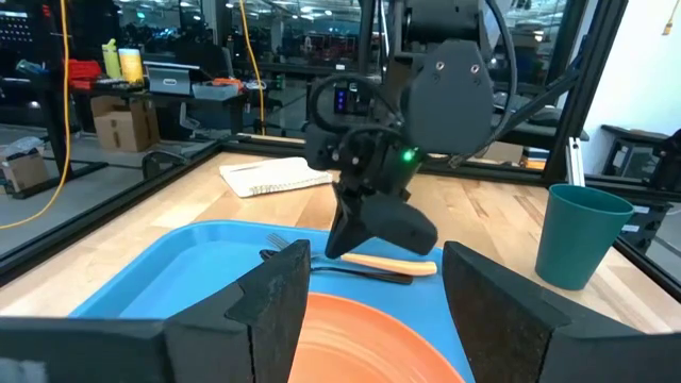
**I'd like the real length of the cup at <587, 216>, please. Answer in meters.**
Roughly 0.125 m.

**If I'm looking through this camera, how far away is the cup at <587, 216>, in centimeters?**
Roughly 37.1 cm.

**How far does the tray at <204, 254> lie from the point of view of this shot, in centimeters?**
Roughly 40.9 cm.

